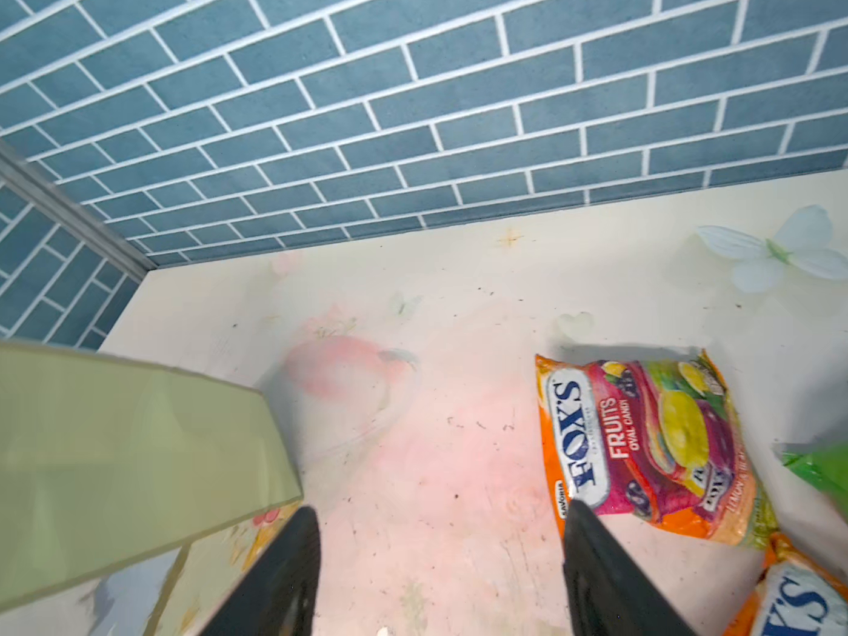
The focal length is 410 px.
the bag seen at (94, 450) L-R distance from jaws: Left 7.3 in
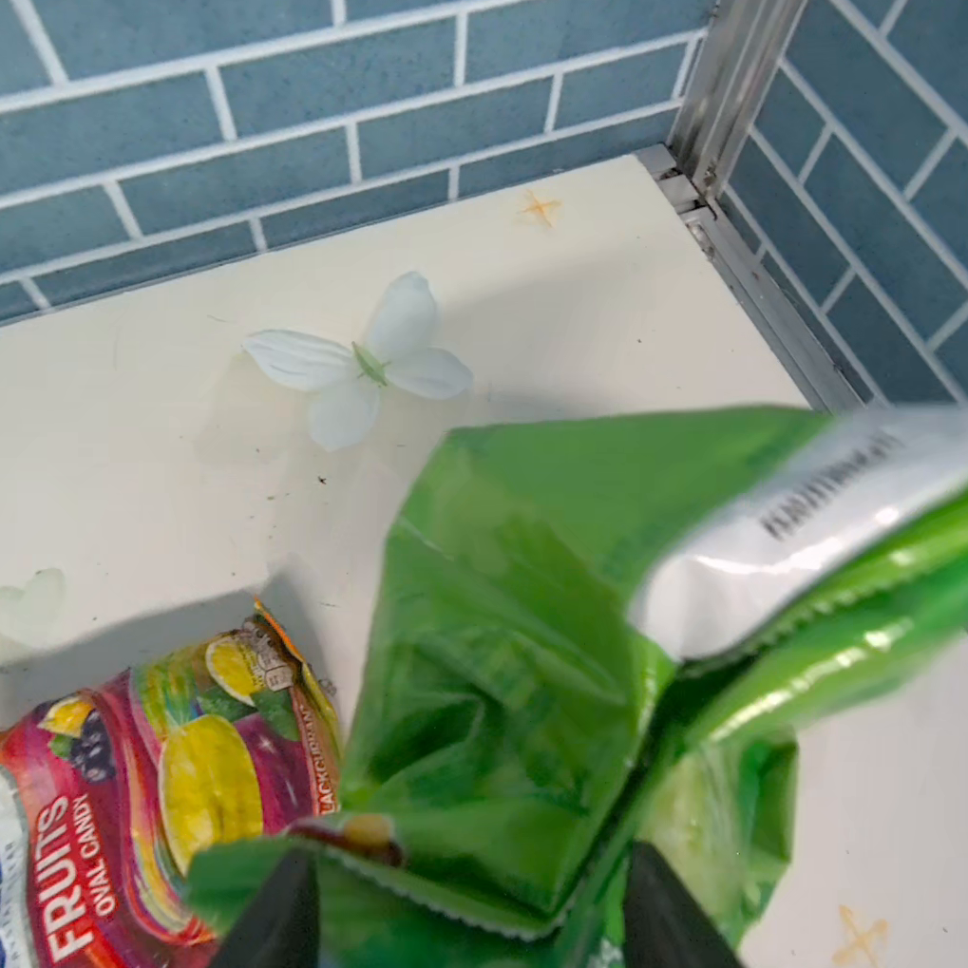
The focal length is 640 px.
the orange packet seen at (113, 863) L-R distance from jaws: Left 4.1 in
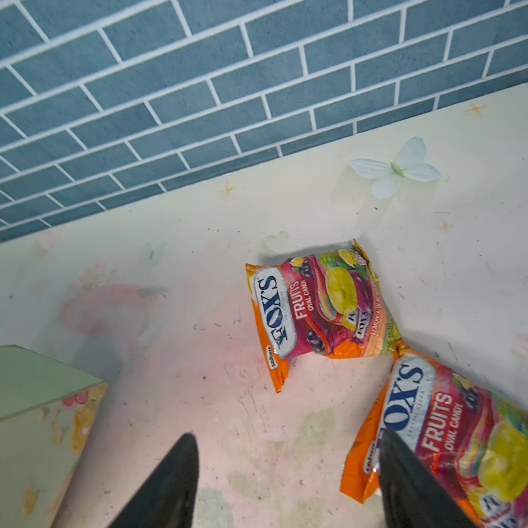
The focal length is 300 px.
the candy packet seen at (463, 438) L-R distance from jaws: Right 5.0 in
